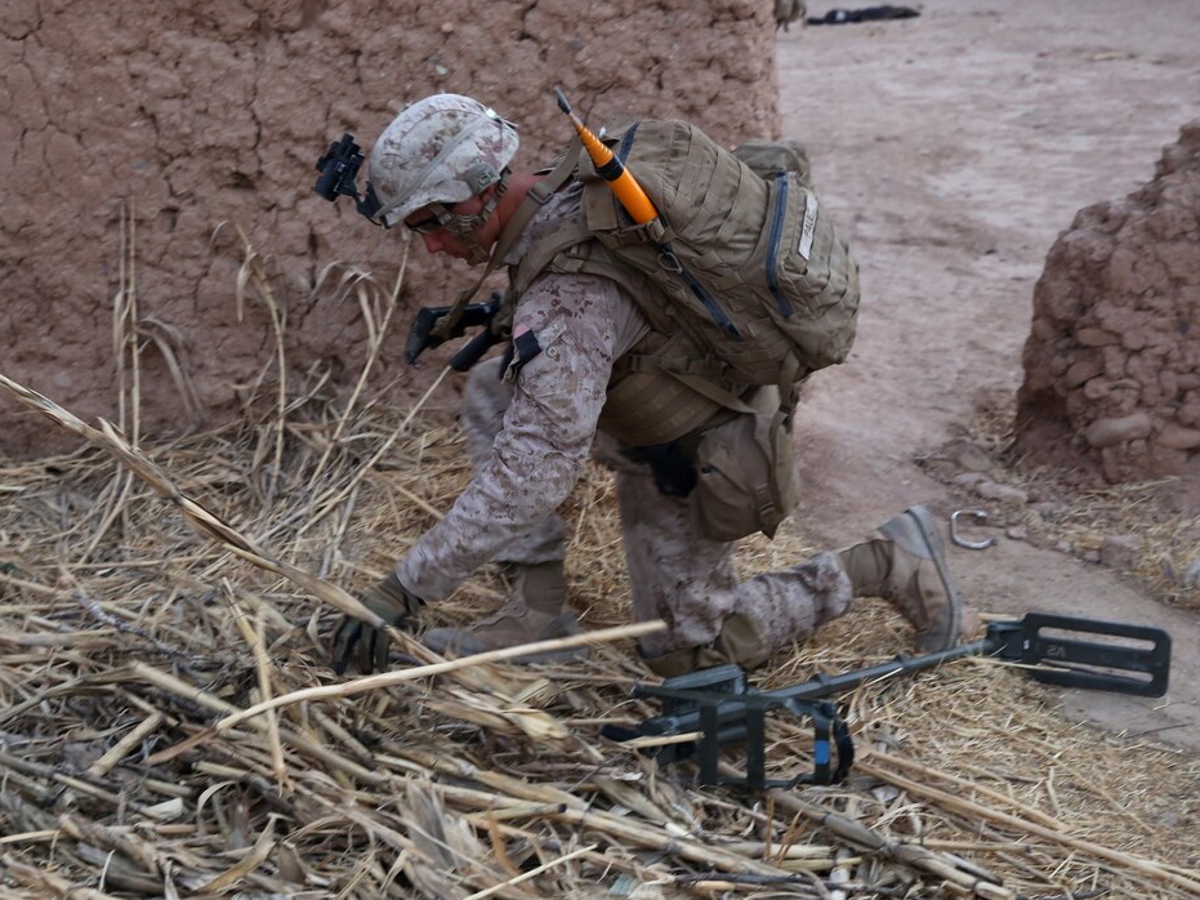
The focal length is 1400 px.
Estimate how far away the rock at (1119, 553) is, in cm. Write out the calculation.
Edges: (1098, 553), (1140, 553)
True span ≈ 12.3 cm
Span in pixels = 1140 - 1098 = 42 px
Distance = focal length · true span / span in pixels = 1400 · 12.3 / 42 = 410.0 cm
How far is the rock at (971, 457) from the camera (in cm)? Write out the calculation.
Edges: (958, 443), (989, 472)
True span ≈ 14.6 cm
Span in pixels = √((989 - 958)² + (472 - 443)²) = 42 px
Distance = focal length · true span / span in pixels = 1400 · 14.6 / 42 = 486.7 cm
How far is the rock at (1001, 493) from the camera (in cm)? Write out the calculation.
Edges: (975, 487), (1028, 500)
True span ≈ 17.6 cm
Span in pixels = √((1028 - 975)² + (500 - 487)²) = 55 px
Distance = focal length · true span / span in pixels = 1400 · 17.6 / 55 = 448.0 cm
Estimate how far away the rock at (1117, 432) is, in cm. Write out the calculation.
Edges: (1084, 437), (1151, 423)
True span ≈ 22.0 cm
Span in pixels = √((1151 - 1084)² + (437 - 423)²) = 68 px
Distance = focal length · true span / span in pixels = 1400 · 22.0 / 68 = 452.9 cm
